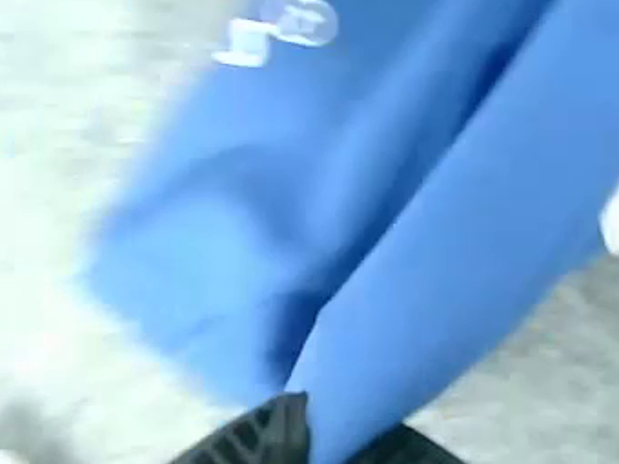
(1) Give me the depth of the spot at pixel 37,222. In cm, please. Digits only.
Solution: 25.2
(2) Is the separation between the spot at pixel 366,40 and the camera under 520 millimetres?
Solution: Yes.
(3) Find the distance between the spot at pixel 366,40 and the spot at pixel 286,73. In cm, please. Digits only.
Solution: 2.3
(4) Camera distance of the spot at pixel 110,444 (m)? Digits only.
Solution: 0.258
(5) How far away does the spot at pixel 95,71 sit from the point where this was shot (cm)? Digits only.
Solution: 24.1
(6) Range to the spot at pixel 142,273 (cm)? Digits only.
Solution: 23.7
